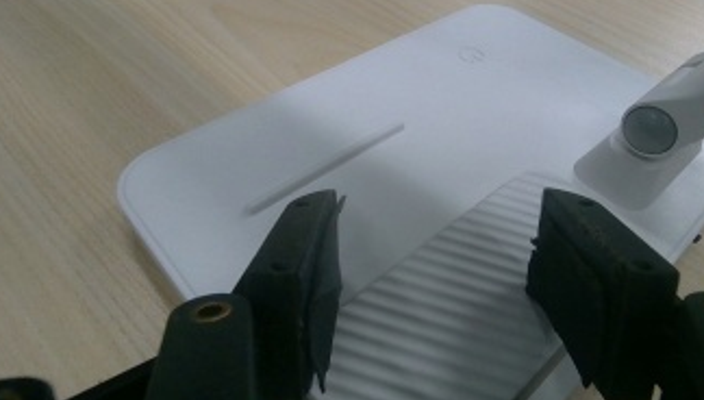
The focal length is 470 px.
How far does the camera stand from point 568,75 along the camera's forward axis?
16.7cm

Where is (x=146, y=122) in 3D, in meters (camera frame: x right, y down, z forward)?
(-0.069, -0.026, 0.165)

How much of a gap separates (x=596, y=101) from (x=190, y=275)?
140 millimetres

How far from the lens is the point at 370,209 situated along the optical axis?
0.412 ft

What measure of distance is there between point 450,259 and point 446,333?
0.061ft

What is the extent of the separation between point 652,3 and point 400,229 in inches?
8.61

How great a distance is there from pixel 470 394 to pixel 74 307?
0.10 m

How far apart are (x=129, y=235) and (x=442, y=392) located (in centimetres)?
9.5

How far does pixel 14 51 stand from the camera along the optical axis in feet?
0.61

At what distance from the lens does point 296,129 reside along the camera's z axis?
0.482 ft

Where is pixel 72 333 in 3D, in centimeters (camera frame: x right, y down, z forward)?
(-6.6, 3.2, 11.8)

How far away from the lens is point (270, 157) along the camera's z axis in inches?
5.47

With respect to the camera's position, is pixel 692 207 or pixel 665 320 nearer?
pixel 665 320

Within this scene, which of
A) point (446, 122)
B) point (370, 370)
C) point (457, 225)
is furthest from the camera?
point (446, 122)

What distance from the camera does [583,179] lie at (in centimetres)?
13.2

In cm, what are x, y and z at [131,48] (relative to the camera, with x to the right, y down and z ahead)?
(-8.5, -5.9, 19.1)

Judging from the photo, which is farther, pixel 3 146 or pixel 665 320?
pixel 3 146

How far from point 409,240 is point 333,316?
0.03 m

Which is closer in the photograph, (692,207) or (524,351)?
(524,351)

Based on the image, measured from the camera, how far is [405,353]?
0.313ft

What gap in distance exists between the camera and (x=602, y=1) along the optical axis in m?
0.23

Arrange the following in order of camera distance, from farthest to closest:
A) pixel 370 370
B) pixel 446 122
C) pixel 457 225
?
1. pixel 446 122
2. pixel 457 225
3. pixel 370 370

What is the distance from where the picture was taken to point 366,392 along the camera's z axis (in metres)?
0.09
